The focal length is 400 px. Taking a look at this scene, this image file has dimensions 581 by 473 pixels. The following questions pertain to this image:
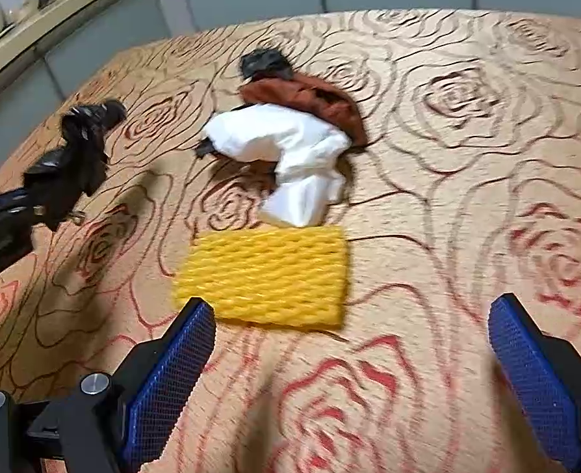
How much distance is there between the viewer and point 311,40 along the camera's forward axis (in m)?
0.367

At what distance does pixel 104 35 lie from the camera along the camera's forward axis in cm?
74.9

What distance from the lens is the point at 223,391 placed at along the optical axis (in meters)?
0.159

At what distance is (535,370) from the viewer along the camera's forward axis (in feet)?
0.254

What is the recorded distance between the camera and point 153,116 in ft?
1.116

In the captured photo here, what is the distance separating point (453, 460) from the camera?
0.116 m

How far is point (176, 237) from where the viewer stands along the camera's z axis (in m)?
0.227

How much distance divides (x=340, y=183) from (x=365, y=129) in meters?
0.048

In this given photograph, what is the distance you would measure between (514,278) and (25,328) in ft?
0.910

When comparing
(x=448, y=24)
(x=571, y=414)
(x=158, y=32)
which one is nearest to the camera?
(x=571, y=414)

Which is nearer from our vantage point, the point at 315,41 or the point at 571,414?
the point at 571,414

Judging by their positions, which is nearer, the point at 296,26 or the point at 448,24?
the point at 448,24

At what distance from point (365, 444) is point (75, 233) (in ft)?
0.767

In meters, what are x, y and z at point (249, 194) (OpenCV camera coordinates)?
(-0.025, -0.025, 0.235)

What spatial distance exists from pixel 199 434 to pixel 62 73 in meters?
0.768

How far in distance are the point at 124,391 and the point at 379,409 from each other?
95 millimetres

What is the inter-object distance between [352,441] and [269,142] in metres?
0.142

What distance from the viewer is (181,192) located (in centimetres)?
25.4

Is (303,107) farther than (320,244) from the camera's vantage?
Yes

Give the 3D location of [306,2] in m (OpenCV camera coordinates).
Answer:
(0.022, -0.560, 0.848)

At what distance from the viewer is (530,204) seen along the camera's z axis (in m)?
0.174

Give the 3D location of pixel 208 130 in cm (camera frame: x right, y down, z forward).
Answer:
(-4.8, -5.9, 22.0)

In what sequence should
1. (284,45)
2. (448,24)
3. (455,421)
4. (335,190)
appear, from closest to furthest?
(455,421) < (335,190) < (448,24) < (284,45)
